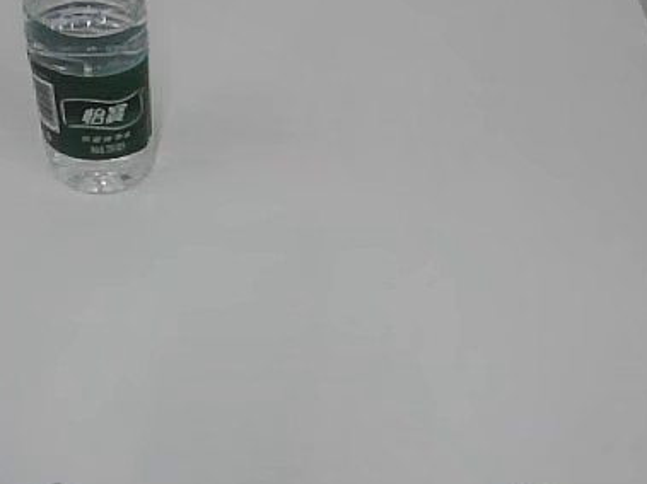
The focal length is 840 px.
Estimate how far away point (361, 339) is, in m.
0.444
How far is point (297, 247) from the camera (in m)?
0.481
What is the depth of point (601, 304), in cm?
47.7
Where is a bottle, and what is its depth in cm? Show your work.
Pixel: (84, 11)
Endpoints: (32, 81), (147, 73)
Size in pixels = √((147 - 32)² + (81 - 73)²) = 115 px
Real size ≈ 5.9 cm
Depth = focal length · real size / size in pixels = 840 · 5.9 / 115 = 43.1 cm
